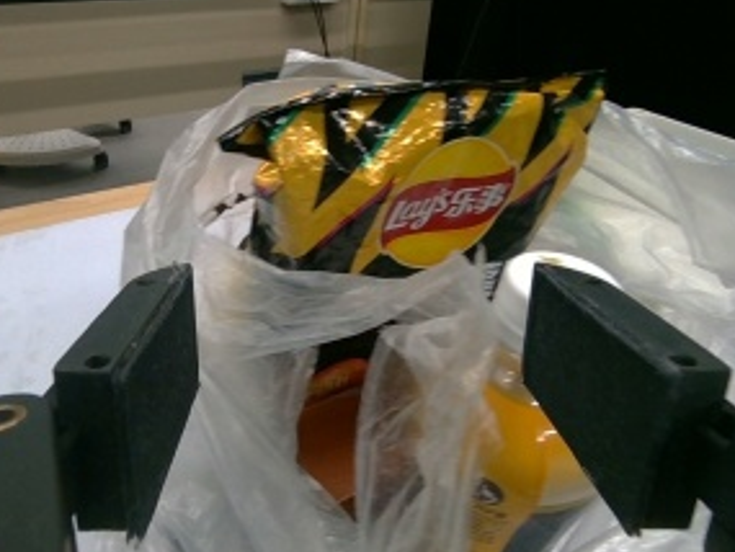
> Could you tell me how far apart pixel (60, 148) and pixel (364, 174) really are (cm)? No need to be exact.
182 centimetres
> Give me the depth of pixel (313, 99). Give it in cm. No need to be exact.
19 centimetres
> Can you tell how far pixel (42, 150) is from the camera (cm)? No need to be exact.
166 centimetres
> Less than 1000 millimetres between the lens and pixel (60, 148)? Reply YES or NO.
NO
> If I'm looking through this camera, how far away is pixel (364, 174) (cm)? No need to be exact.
19 centimetres
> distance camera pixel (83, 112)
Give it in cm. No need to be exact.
136 centimetres
